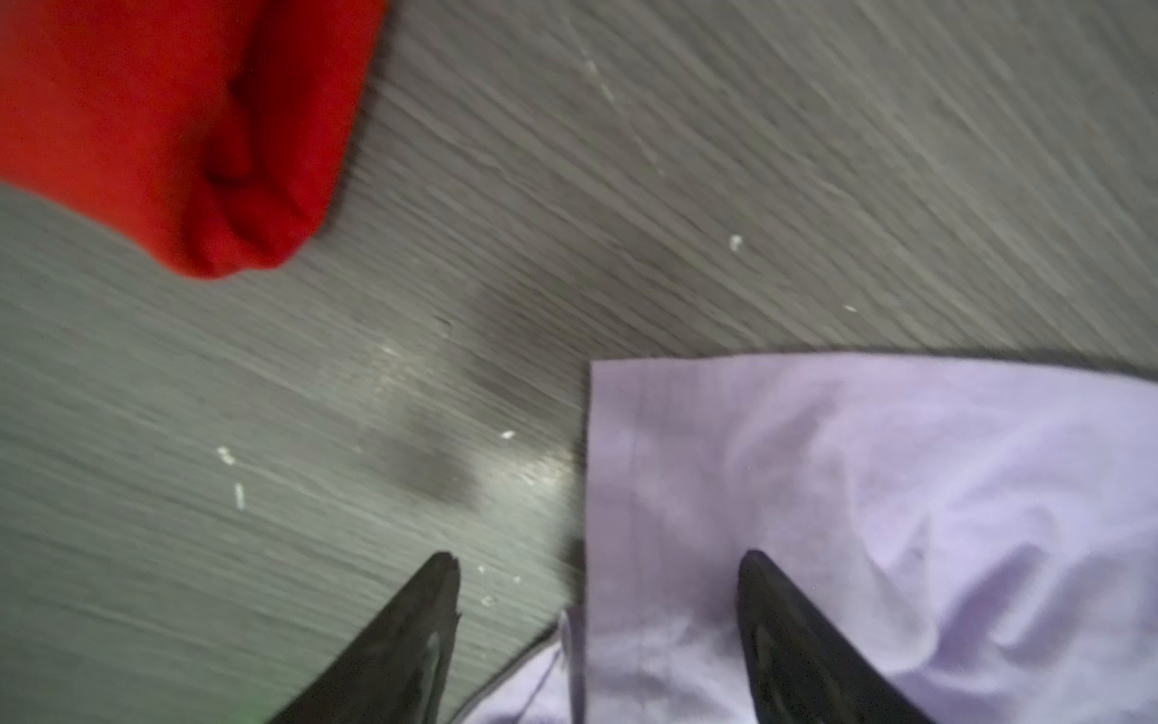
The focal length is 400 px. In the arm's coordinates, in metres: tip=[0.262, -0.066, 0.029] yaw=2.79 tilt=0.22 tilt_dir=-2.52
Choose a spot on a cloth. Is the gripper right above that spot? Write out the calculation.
Cloth: at (178, 111)
Where the gripper would land: (581, 525)
Gap right in the image ≈ -0.063 m
Gap up in the image ≈ 0.090 m
Image right, in the arm's axes = (cos(yaw), sin(yaw)) = (cos(2.79), sin(2.79)) = (-0.939, 0.344)
Image up, in the arm's axes = (-sin(yaw), cos(yaw)) = (-0.344, -0.939)
Move = gap right × image right + gap up × image up = -0.063 × (-0.939, 0.344) + 0.090 × (-0.344, -0.939) = (0.028, -0.106) m
Target = tip + move = (0.262, -0.066) + (0.028, -0.106) = (0.290, -0.172) m
Length of the move = √(0.028² + (-0.106)²) = 0.110 m
Lined up (within 0.02 m)? 0.110 ≥ 0.02, so no
